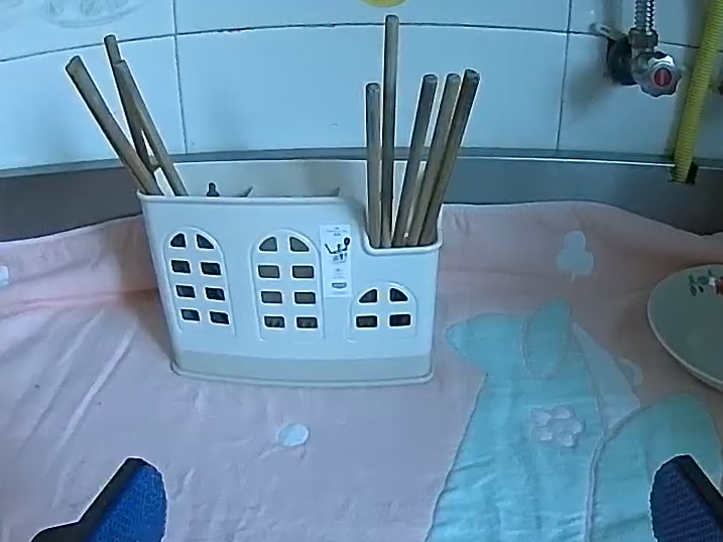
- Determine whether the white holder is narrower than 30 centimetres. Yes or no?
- yes
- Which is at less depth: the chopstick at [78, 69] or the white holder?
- the chopstick
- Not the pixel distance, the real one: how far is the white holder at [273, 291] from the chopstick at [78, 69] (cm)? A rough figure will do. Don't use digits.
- nineteen centimetres
